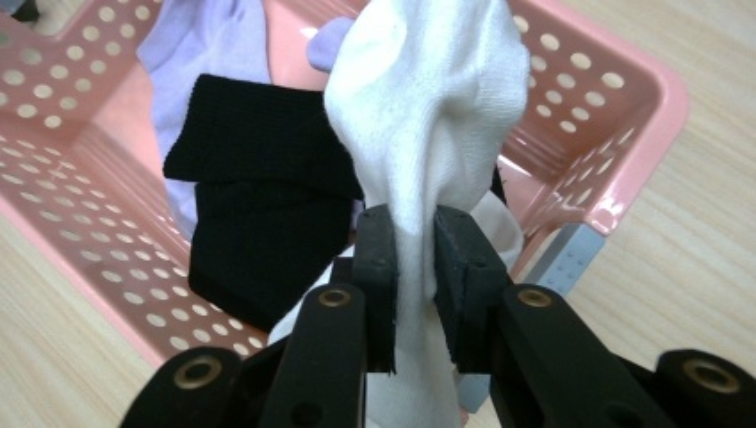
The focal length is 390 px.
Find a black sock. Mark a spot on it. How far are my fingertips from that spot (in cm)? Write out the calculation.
Where the fingertips would meet: pixel (408, 236), depth ~ 11.2 cm
Black sock: pixel (259, 214), depth ~ 20.8 cm
Forward = object depth - fingertip depth = 20.8 - 11.2 = 9.6 cm
Right of the fingertips ~ -7.2 cm
Down from the fingertips ~ -0.6 cm
Straight-line distance = sqrt(forward**2 + right**2 + down**2) = sqrt(9.6**2 + (-7.2)**2 + (-0.6)**2) = 12.0 cm
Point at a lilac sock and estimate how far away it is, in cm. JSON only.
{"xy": [209, 41], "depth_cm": 25.6}
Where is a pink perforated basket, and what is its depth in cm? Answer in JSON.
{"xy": [624, 107], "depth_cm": 16.3}
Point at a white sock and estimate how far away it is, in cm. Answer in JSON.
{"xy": [432, 98], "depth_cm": 9.1}
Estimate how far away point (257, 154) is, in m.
0.218
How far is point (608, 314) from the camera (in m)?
0.209
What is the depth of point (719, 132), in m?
0.215
